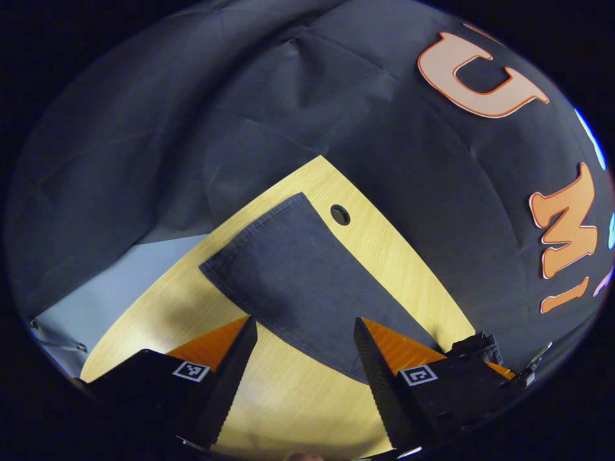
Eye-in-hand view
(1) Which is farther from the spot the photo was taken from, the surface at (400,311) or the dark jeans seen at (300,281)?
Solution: the surface at (400,311)
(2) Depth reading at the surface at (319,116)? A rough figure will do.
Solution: 507 millimeters
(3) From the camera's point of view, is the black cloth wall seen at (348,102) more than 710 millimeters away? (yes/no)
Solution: no
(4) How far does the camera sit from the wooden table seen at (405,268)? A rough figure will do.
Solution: 502 millimeters
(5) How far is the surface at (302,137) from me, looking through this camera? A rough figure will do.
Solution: 571 millimeters
